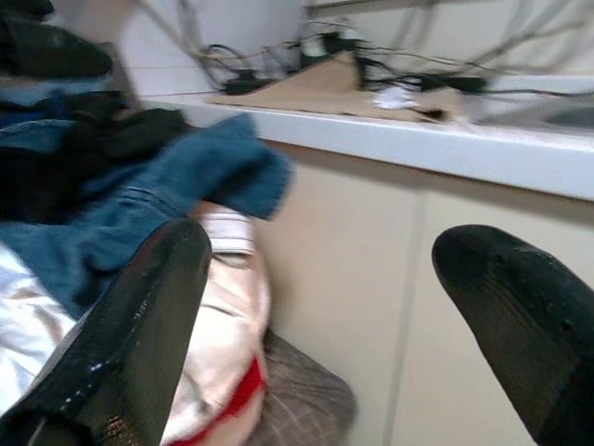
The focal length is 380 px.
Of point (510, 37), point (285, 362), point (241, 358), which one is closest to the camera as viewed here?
point (241, 358)

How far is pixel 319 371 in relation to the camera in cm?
53.2

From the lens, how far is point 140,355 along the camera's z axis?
6.2 centimetres

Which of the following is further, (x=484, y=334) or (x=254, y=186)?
(x=254, y=186)

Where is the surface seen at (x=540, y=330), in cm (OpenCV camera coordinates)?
(4.3, 2.0, 6.6)

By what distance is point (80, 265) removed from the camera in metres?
0.215

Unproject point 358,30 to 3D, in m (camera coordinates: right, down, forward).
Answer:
(0.162, -0.481, 0.957)

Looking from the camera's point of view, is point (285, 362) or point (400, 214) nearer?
point (400, 214)

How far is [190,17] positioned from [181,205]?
655 mm

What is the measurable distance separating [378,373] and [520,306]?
16.72 inches

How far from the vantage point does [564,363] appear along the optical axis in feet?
0.200

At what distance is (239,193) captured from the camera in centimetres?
28.4

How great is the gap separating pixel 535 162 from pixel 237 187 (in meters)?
0.221

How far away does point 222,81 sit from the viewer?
83.3cm

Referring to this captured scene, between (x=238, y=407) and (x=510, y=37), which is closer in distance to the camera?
(x=238, y=407)

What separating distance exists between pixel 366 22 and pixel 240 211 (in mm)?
829

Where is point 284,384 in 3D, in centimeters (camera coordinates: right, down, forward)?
(-1.5, 22.2, 50.0)

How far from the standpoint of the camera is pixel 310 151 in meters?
0.449

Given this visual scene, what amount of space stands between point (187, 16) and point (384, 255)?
64.7 cm

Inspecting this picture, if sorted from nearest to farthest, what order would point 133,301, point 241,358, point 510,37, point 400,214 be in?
point 133,301 < point 241,358 < point 400,214 < point 510,37

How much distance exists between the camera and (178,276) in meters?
0.080

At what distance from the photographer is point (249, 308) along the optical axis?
30.1 centimetres

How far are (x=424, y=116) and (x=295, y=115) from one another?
0.495 feet
